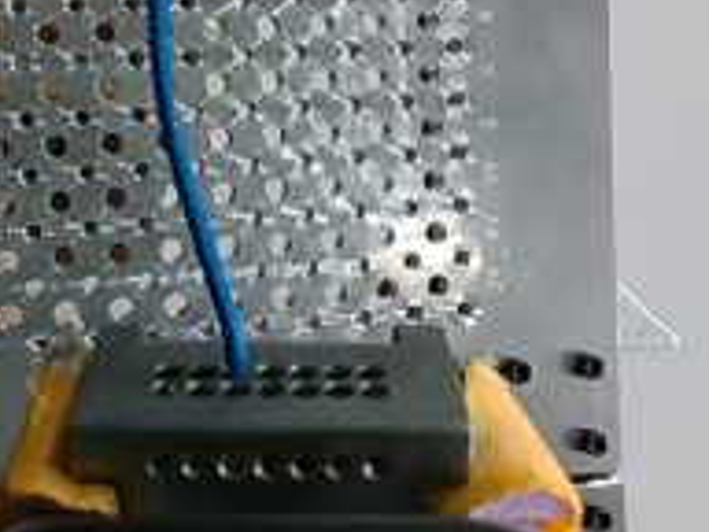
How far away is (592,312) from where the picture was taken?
44.3cm

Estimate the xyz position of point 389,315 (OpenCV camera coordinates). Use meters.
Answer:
(0.013, 0.019, 0.423)

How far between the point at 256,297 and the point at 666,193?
17.6 centimetres

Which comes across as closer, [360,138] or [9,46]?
[9,46]

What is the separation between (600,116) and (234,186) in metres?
0.144

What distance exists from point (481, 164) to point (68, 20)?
0.533 feet

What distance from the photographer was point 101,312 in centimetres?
39.6

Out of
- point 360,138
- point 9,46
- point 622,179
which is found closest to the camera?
point 9,46

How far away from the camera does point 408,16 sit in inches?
16.36

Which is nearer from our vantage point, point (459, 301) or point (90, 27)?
point (90, 27)

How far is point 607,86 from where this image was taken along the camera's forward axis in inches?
17.19

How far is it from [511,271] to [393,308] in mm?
49

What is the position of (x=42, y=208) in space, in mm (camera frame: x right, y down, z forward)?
(-111, -20, 388)

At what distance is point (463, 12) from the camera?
0.421 m

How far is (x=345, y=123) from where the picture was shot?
1.354 ft

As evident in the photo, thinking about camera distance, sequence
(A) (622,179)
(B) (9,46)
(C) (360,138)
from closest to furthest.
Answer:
1. (B) (9,46)
2. (C) (360,138)
3. (A) (622,179)

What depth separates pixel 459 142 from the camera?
0.425m

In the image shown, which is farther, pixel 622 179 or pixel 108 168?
pixel 622 179

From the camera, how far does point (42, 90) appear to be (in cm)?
38.8

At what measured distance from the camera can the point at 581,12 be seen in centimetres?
43.2

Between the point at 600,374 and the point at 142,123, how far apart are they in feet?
0.658

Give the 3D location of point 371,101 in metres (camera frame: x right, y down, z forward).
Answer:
(0.006, -0.061, 0.415)

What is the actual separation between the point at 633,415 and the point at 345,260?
0.145 m
